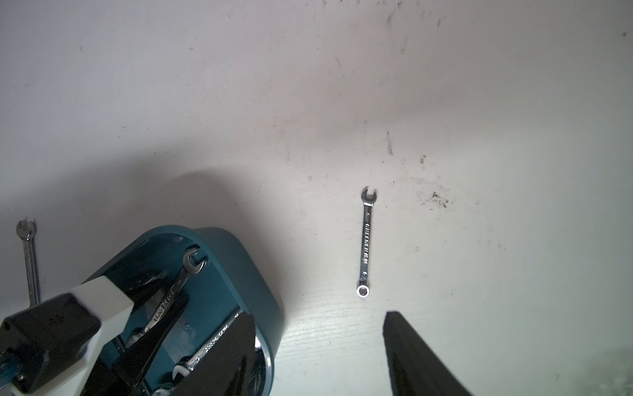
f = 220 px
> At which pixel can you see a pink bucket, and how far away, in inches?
Pink bucket not visible.
> Is there a small wrench in this image?
Yes.
